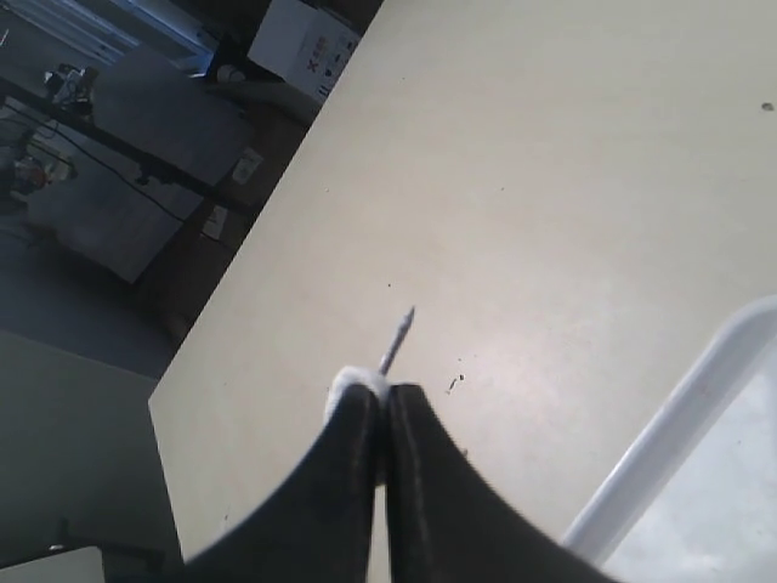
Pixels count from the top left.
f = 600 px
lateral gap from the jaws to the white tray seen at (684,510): right by 12.9 centimetres
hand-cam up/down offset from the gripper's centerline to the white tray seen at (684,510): down by 11.7 centimetres
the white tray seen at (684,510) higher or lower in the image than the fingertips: lower
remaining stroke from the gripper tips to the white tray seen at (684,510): 10.3 centimetres
